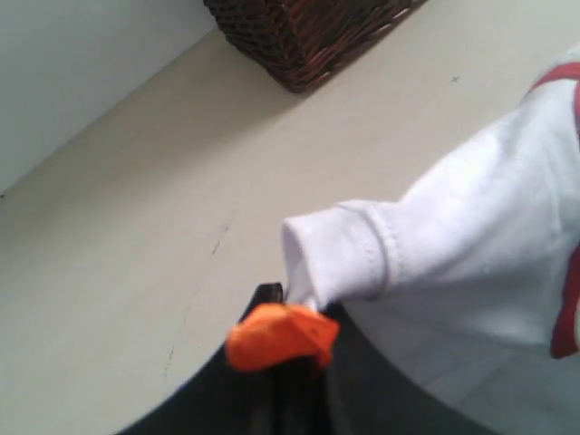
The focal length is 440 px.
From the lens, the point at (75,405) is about 445mm away.
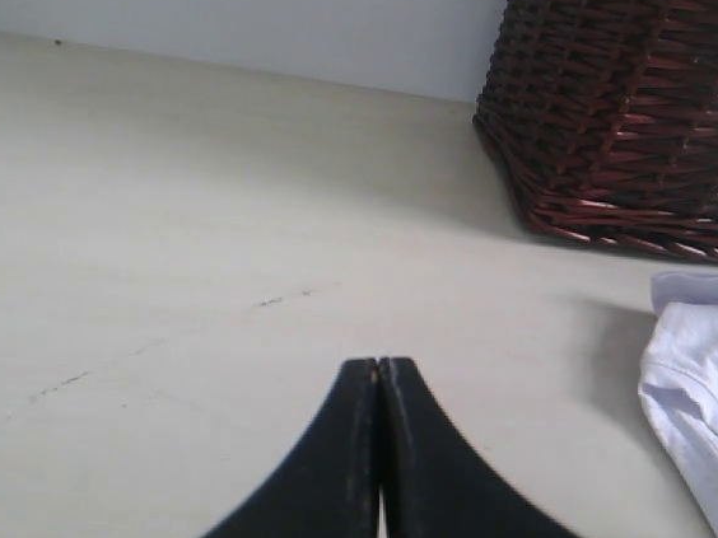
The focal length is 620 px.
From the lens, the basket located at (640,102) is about 411mm away.
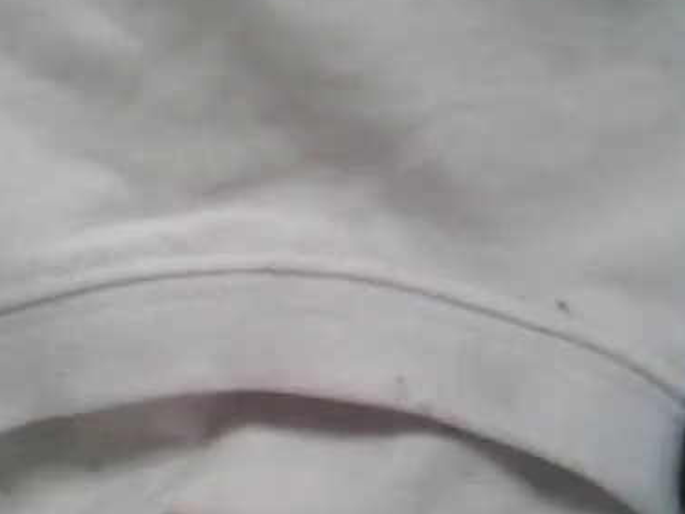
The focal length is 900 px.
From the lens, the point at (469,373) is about 137mm away.
